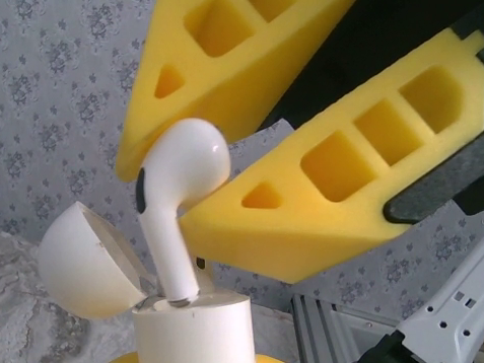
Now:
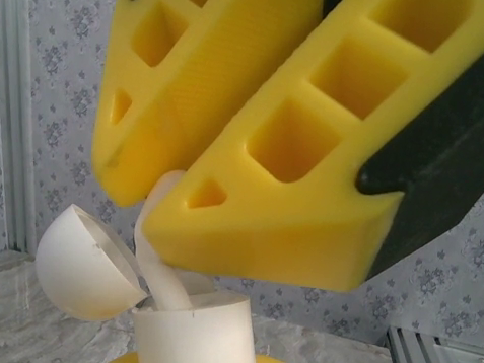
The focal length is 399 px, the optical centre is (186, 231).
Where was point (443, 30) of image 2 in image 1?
moved
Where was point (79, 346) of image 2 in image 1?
out of view
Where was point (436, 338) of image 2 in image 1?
[333, 304]
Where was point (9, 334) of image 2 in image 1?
out of view
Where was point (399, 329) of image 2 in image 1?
[302, 296]
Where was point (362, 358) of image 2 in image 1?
[268, 323]
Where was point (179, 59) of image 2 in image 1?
moved
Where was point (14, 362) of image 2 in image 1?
out of view
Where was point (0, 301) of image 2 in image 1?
out of view
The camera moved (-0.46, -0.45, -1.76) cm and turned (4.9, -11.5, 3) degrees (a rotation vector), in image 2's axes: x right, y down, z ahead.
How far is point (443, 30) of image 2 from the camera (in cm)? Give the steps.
Same point in image 1: it moved, so can't triangulate
Estimated depth ≈ 4.9 cm
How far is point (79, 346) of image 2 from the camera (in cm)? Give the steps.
Same point in image 1: out of view, so can't triangulate
Estimated depth ≈ 53.7 cm
